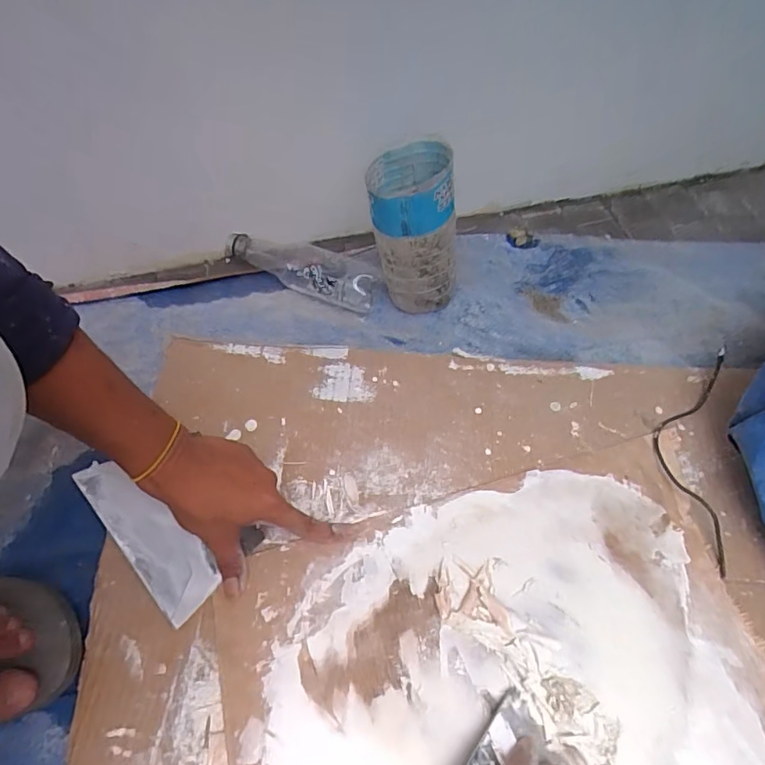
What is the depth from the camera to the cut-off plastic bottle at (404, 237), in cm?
54.4
